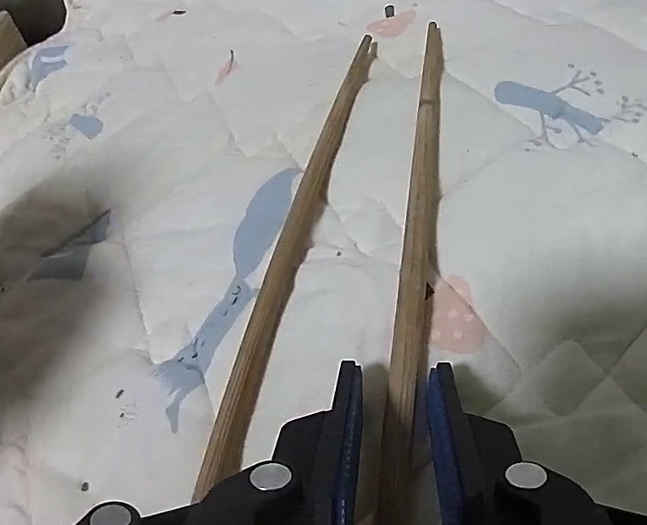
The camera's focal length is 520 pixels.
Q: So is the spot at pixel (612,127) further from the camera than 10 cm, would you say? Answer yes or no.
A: Yes.
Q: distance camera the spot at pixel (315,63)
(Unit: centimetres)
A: Around 24.6 cm.
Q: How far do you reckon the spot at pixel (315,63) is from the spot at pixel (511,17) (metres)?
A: Somewhere around 0.101 m.
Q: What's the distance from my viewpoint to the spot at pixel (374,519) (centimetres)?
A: Somewhere near 10.9 cm.
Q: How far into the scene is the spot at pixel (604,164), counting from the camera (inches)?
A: About 6.0 in.
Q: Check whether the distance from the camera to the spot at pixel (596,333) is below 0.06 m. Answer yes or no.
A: No.
